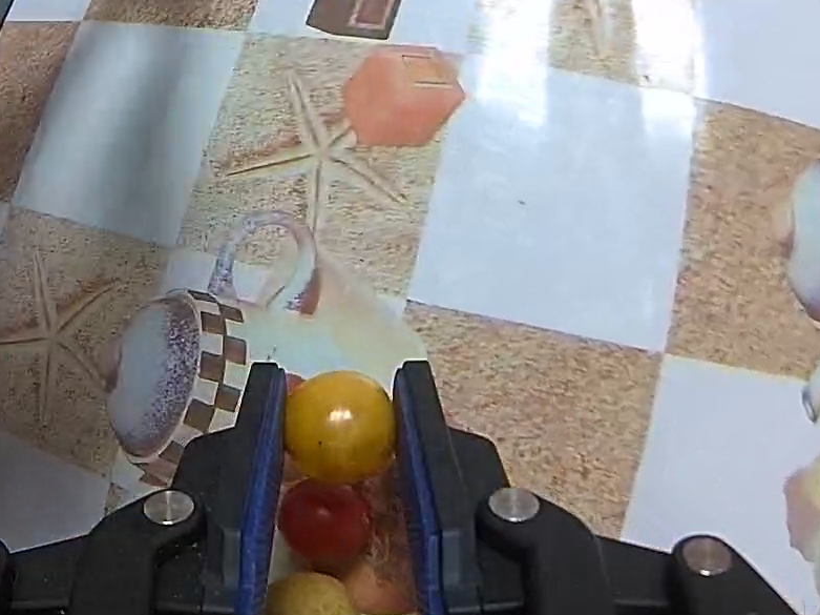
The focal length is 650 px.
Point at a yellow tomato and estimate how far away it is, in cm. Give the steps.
Pixel: (342, 426)
Edge pixels: (340, 371), (340, 483)
Size in pixels = 483 - 371 = 112 px
Physical size ≈ 2.0 cm
Depth = focal length × physical size / size in pixels = 650 × 2.0 / 112 = 11.6 cm
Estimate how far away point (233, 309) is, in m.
0.160
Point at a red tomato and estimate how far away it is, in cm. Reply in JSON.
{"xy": [326, 521], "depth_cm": 12.7}
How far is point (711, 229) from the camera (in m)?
0.138
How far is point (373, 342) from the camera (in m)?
0.150
